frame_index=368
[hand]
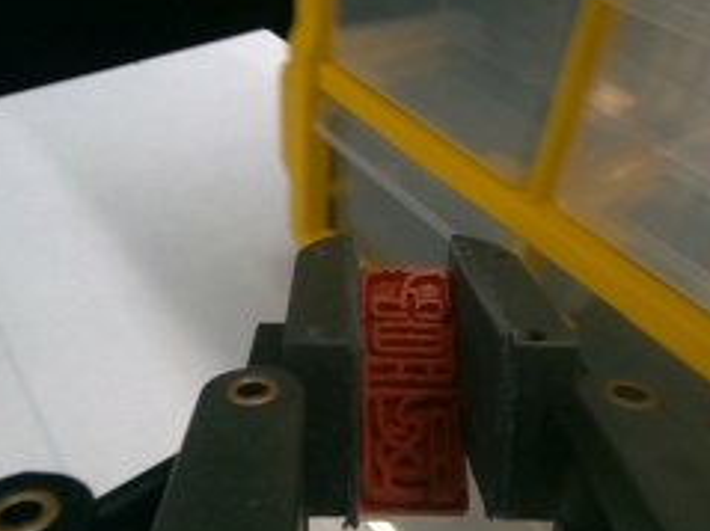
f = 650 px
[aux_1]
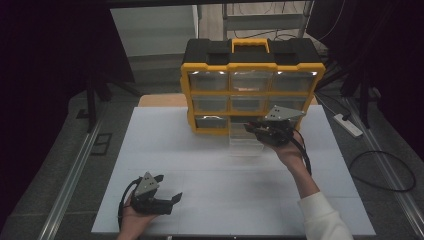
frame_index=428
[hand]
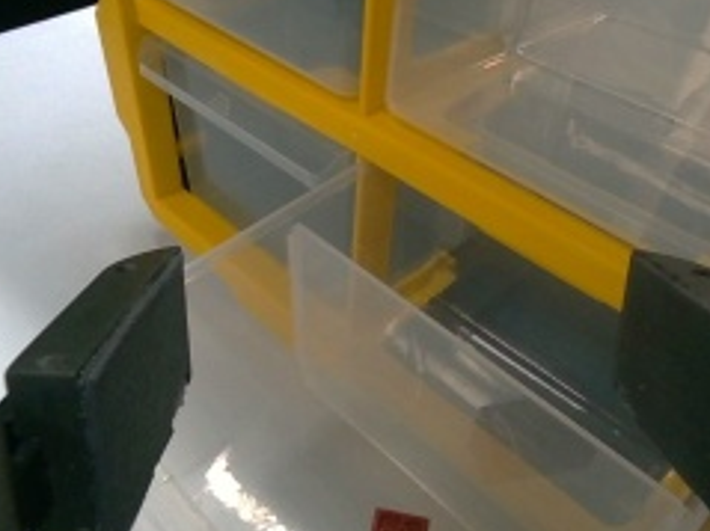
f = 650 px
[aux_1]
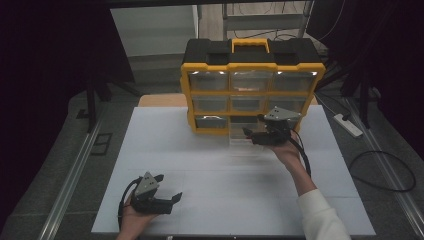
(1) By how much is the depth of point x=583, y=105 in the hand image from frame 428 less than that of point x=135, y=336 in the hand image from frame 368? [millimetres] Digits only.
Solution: 176
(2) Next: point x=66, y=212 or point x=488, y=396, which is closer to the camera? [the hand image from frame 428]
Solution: point x=488, y=396
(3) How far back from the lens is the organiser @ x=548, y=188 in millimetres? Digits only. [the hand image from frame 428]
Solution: 155
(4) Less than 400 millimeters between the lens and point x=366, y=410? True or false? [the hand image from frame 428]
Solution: true
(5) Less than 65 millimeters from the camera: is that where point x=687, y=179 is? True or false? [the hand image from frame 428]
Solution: false
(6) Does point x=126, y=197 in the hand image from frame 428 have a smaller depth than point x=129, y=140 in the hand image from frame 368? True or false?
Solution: true
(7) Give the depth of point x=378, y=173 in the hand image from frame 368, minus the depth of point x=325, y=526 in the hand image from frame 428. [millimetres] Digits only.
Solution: 45
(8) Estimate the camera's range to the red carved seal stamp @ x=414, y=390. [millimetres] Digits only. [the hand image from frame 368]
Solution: 94
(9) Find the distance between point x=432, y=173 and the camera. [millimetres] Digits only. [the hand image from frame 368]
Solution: 241
